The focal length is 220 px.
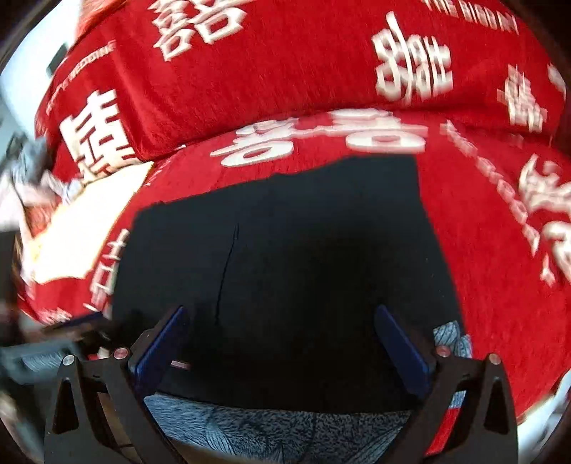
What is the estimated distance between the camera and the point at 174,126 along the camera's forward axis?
0.42 m

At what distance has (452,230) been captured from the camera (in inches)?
6.14

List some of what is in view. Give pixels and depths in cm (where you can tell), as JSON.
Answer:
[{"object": "matching red back cushion", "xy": [286, 64], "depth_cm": 30.1}, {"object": "pants", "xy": [286, 257]}]

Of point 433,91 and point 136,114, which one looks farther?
point 136,114

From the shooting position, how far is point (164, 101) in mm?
371

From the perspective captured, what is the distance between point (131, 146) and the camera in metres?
0.48

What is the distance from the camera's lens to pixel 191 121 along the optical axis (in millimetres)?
414

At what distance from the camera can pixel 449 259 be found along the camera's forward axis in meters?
0.14

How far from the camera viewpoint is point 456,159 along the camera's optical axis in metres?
0.21

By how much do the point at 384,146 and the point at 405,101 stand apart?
18.4 centimetres

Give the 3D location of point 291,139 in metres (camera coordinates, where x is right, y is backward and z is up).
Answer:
(0.019, -0.324, 0.167)

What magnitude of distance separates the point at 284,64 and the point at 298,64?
0.03 metres

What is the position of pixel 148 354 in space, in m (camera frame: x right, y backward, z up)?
(-0.052, -0.067, -0.044)

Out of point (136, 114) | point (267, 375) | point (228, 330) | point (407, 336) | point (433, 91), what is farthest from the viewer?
point (136, 114)

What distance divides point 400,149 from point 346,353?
27.1 cm

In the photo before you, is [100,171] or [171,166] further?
[100,171]

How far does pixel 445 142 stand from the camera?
0.24 metres

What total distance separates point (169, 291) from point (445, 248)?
0.748ft
